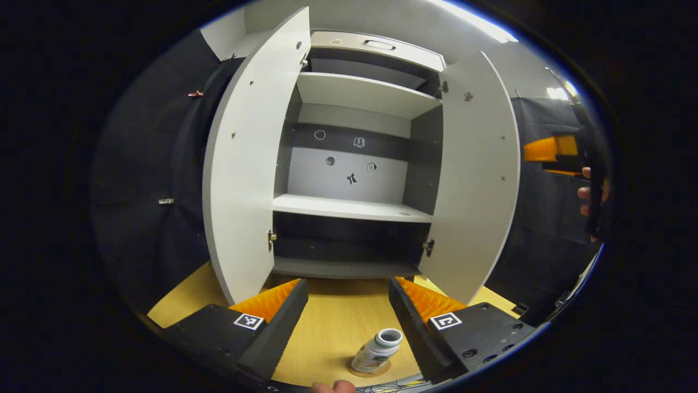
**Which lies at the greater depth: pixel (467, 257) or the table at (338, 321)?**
table at (338, 321)

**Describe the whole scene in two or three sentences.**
A white and grey cabinet with its two doors swung open stands on a light wooden table, with dark fabric hanging on both sides. A small white bottle stands on the table in front, between two black and orange gripper fingers. Part of a hand shows at the bottom edge, and another hand is near an orange and black object on the right.

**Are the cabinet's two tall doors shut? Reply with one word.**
No

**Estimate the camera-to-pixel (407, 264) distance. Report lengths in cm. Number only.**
54.7

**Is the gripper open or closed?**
The gripper is open.

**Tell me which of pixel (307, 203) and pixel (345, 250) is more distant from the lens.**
pixel (345, 250)

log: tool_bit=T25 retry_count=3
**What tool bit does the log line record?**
The log line records the tool bit as T25.

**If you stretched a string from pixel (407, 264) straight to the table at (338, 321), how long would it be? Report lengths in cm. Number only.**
31.9

